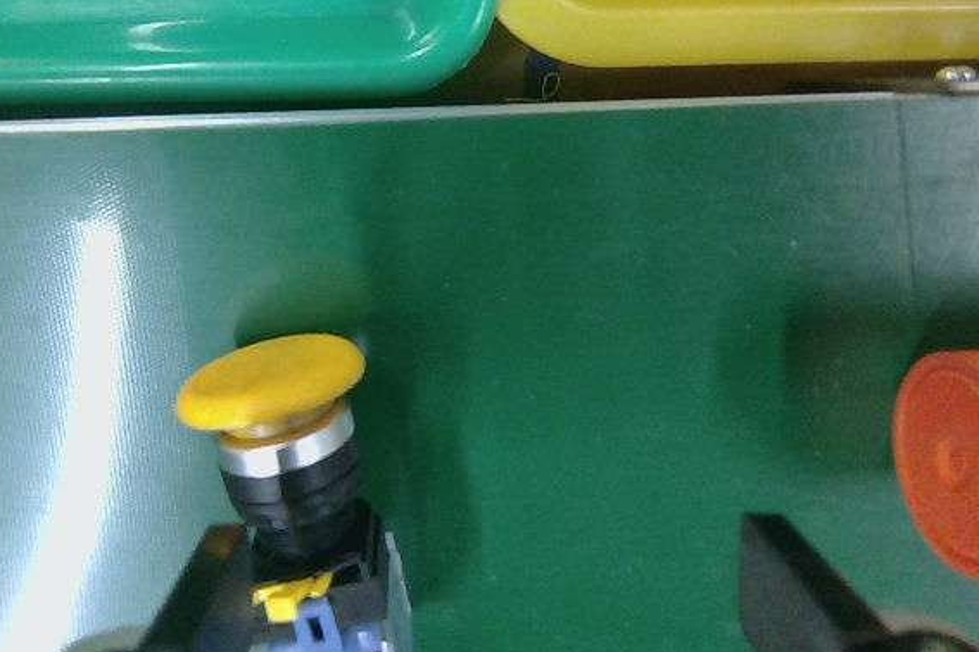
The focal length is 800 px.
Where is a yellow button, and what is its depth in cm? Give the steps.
Location: (275, 380)
Opposite edges: (176, 408), (362, 355)
Apparent size = √((362 - 176)² + (408 - 355)²) = 193 px
Real size ≈ 3.9 cm
Distance from the camera = focal length × real size / apparent size = 800 × 3.9 / 193 = 16.2 cm
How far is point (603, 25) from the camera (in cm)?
20.4
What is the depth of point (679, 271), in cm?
18.0
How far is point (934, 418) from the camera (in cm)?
17.0
